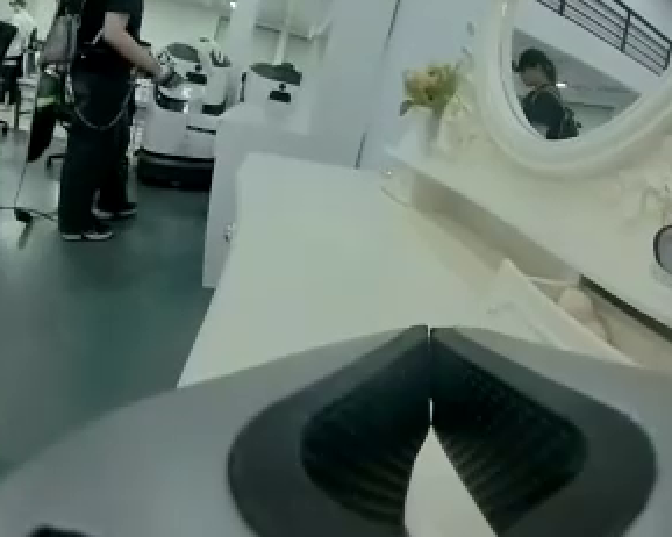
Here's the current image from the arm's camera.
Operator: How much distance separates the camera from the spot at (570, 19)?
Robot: 38.1 cm
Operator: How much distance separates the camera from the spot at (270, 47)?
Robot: 339.9 cm
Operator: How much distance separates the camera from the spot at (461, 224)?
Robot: 56.9 cm
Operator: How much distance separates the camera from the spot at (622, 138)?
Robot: 29.0 cm
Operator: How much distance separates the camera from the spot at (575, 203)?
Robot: 37.8 cm
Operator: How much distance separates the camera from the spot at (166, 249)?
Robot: 189.8 cm
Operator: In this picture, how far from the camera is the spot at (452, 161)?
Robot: 67.2 cm
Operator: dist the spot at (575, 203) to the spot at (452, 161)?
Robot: 33.6 cm
